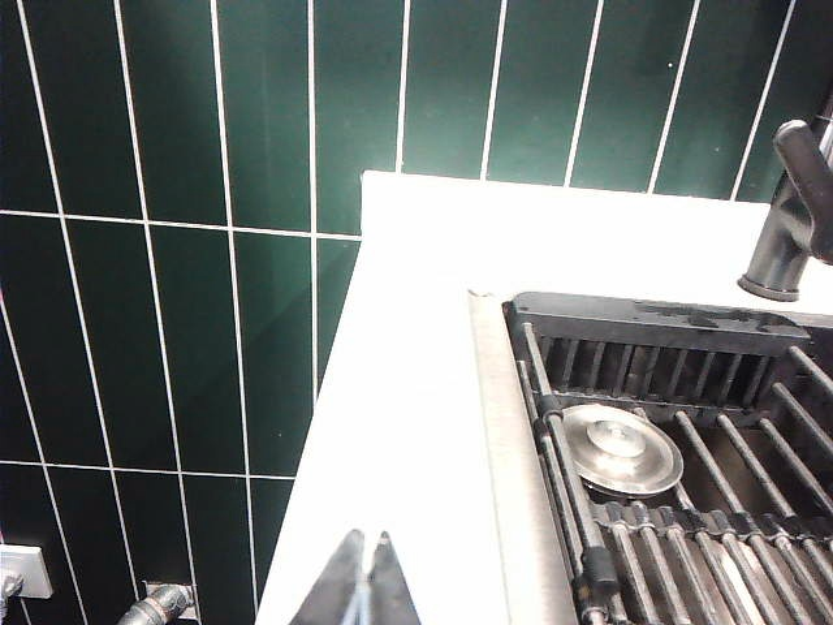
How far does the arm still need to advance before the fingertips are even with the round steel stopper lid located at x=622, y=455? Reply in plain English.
The approach depth from the fingertips to the round steel stopper lid located at x=622, y=455 is about 22.1 centimeters.
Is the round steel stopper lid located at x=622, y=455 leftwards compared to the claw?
no
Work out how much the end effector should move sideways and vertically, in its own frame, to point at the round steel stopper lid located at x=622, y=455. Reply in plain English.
The sideways and vertical offset from the gripper's axis to the round steel stopper lid located at x=622, y=455 is 13.0 centimeters right and 17.9 centimeters down.
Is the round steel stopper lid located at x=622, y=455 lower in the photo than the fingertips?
No.
